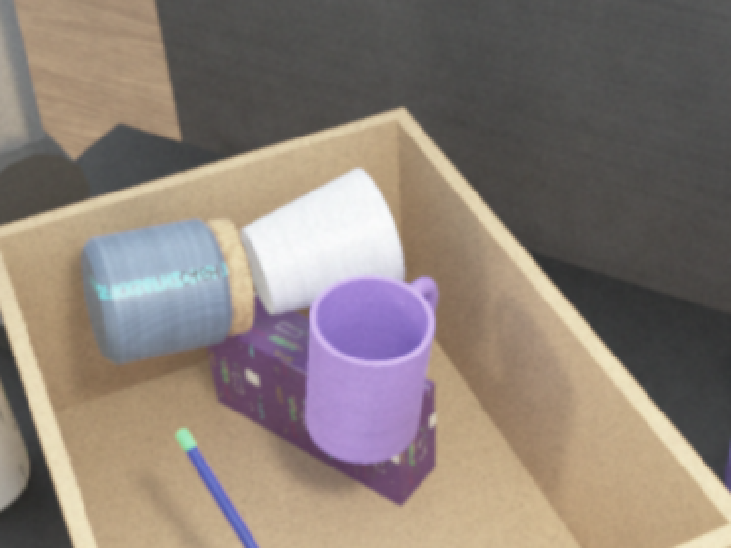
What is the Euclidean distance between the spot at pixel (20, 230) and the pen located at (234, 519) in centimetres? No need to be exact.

24 centimetres

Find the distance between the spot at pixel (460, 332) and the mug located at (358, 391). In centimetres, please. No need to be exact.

20 centimetres

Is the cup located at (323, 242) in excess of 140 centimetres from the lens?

no

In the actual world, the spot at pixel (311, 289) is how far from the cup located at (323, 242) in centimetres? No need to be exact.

3 centimetres

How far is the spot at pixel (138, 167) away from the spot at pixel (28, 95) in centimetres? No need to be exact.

27 centimetres

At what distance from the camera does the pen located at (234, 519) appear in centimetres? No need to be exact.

68 centimetres

